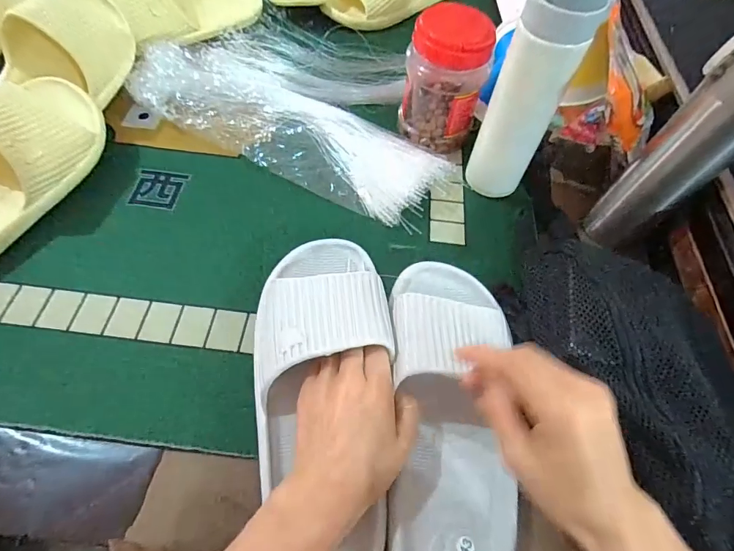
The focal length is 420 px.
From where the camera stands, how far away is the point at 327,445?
0.280 metres

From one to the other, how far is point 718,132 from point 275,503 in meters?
0.445

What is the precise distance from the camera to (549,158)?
0.530 metres

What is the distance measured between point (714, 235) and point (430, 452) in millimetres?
331

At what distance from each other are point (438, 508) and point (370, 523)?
0.054m

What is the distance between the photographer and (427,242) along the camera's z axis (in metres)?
0.459

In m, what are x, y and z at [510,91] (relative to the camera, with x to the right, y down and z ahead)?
(0.136, -0.175, 0.395)

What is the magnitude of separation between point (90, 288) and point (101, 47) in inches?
11.61

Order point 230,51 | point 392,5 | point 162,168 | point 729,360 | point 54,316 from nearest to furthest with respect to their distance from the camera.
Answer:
point 729,360
point 54,316
point 162,168
point 230,51
point 392,5

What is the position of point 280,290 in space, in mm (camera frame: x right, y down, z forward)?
(-76, 13, 365)

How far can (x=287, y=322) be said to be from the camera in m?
0.336

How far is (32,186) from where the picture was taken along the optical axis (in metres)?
0.407

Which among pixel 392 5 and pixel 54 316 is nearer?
pixel 54 316

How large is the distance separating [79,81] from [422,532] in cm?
58.1

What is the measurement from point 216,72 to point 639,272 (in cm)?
54.9

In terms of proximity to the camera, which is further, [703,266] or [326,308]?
[703,266]

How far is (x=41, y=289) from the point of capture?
0.399 m

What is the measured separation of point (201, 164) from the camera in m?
0.492

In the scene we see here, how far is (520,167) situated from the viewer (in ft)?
1.520

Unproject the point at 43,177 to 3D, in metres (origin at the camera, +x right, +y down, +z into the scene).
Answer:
(-0.322, -0.097, 0.415)

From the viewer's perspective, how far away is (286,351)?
316mm

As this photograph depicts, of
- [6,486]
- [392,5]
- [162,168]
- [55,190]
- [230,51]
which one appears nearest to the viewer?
[6,486]

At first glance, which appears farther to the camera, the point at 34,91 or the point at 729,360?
the point at 34,91
